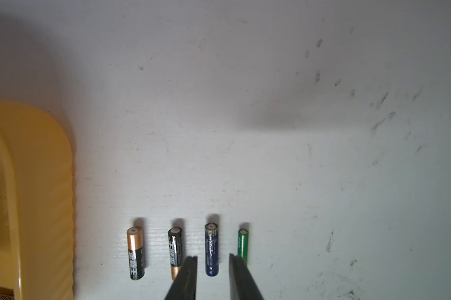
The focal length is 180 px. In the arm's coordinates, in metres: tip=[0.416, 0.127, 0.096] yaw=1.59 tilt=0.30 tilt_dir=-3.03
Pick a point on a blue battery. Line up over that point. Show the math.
Blue battery: pixel (211, 227)
Spot straight below the gripper: (214, 201)
Offset right in the image ≈ -0.002 m
Offset up in the image ≈ -0.021 m
Image right, in the arm's axes = (cos(yaw), sin(yaw)) = (cos(1.59), sin(1.59)) = (-0.019, 1.000)
Image up, in the arm's axes = (-sin(yaw), cos(yaw)) = (-1.000, -0.019)
Move = offset right × image right + offset up × image up = -0.002 × (-0.019, 1.000) + (-0.021) × (-1.000, -0.019) = (0.021, -0.002) m
Target = tip + move = (0.416, 0.127) + (0.021, -0.002) = (0.437, 0.125) m
Distance to move = √(0.021² + (-0.002)²) = 0.021 m
Already lined up (within 0.02 m)? 0.021 ≥ 0.02, so no
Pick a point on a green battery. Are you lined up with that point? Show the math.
Green battery: pixel (242, 233)
Spot straight below the gripper: (214, 201)
Offset right in the image ≈ 0.027 m
Offset up in the image ≈ -0.027 m
Image right, in the arm's axes = (cos(yaw), sin(yaw)) = (cos(1.59), sin(1.59)) = (-0.019, 1.000)
Image up, in the arm's axes = (-sin(yaw), cos(yaw)) = (-1.000, -0.019)
Move = offset right × image right + offset up × image up = 0.027 × (-0.019, 1.000) + (-0.027) × (-1.000, -0.019) = (0.026, 0.028) m
Target = tip + move = (0.416, 0.127) + (0.026, 0.028) = (0.442, 0.155) m
Distance to move = √(0.026² + 0.028²) = 0.038 m
Lined up (within 0.02 m)? 0.038 ≥ 0.02, so no
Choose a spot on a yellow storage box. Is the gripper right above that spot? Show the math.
Yellow storage box: pixel (10, 149)
Spot straight below the gripper: (214, 201)
Offset right in the image ≈ -0.123 m
Offset up in the image ≈ 0.053 m
Image right, in the arm's axes = (cos(yaw), sin(yaw)) = (cos(1.59), sin(1.59)) = (-0.019, 1.000)
Image up, in the arm's axes = (-sin(yaw), cos(yaw)) = (-1.000, -0.019)
Move = offset right × image right + offset up × image up = -0.123 × (-0.019, 1.000) + 0.053 × (-1.000, -0.019) = (-0.051, -0.124) m
Target = tip + move = (0.416, 0.127) + (-0.051, -0.124) = (0.365, 0.003) m
Distance to move = √((-0.051)² + (-0.124)²) = 0.134 m
Lined up (within 0.02 m)? 0.134 ≥ 0.02, so no
